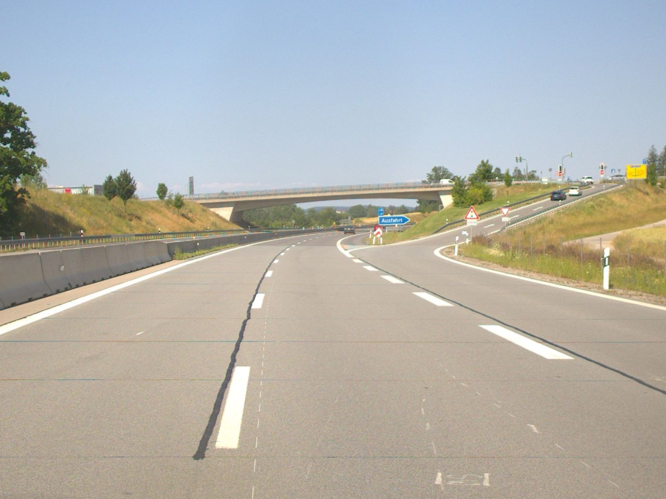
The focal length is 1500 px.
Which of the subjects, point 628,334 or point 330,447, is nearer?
point 330,447

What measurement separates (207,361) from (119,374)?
63.6 inches

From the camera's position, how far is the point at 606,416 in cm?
1225

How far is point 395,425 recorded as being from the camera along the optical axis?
455 inches

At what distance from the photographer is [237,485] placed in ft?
28.9

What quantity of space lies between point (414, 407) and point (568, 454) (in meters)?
2.53

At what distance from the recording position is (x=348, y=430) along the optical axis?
11.2 metres

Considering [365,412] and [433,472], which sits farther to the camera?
[365,412]

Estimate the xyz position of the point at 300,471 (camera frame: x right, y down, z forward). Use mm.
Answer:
(-199, 1379, 9412)

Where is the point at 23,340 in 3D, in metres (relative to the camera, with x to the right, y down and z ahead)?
(-4.01, 1.17, 19.34)

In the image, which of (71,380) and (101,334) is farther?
(101,334)

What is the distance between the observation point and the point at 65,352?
59.1 ft

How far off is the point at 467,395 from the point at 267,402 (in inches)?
75.8

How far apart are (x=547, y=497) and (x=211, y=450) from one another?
258cm

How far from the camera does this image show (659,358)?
1770 centimetres

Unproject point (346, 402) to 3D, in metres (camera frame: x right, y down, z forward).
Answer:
(0.12, 1.31, 12.96)

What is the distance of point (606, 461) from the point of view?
9904 millimetres

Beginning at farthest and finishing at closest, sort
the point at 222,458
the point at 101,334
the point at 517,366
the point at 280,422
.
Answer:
the point at 101,334 → the point at 517,366 → the point at 280,422 → the point at 222,458

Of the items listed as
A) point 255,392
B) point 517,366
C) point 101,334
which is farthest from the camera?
point 101,334

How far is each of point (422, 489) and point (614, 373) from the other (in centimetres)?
748

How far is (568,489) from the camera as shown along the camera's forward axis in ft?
28.9

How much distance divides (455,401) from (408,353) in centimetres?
489

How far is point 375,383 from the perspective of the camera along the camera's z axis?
572 inches
